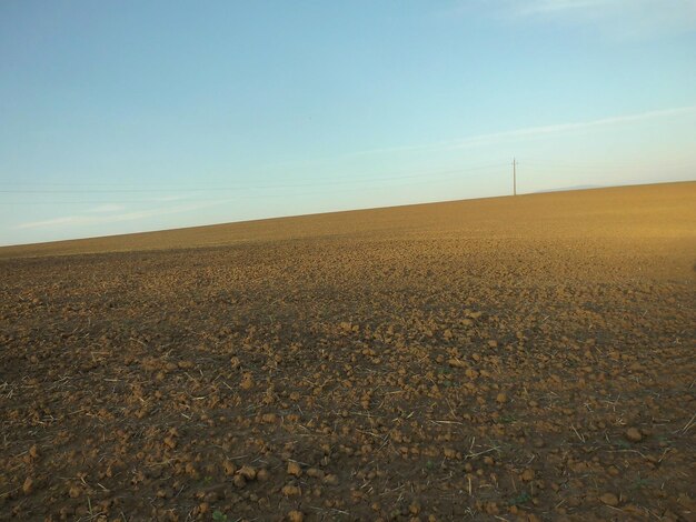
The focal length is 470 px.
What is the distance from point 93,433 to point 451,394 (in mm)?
3371

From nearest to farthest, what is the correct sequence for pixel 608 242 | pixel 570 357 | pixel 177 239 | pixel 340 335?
pixel 570 357 → pixel 340 335 → pixel 608 242 → pixel 177 239

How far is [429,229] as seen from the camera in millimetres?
30609

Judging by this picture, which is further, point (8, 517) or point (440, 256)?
point (440, 256)

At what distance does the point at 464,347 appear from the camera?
6.16 metres

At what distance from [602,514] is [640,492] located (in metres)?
0.39

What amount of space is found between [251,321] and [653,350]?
560 centimetres

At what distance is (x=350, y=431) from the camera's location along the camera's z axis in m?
4.11

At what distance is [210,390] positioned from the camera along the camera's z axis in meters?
4.98

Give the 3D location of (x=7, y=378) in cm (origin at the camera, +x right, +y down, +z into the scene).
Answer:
(-390, 134, 538)

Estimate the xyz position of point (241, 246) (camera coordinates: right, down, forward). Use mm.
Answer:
(-5232, -740, 23172)

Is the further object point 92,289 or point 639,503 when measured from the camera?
point 92,289

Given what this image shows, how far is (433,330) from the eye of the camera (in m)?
6.83

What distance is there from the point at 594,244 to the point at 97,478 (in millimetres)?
17723

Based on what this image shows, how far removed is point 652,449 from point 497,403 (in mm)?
1300

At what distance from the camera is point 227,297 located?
9.41 m

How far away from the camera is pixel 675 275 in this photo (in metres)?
10.8

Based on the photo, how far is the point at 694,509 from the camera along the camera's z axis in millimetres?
2975

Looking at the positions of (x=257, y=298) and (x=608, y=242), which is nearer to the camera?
(x=257, y=298)

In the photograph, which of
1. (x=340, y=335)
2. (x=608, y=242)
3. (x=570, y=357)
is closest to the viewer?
(x=570, y=357)

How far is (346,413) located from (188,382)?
1907 mm

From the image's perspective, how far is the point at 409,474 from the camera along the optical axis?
3.50 metres

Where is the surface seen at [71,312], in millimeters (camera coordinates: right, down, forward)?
(-4889, 915, 8320)
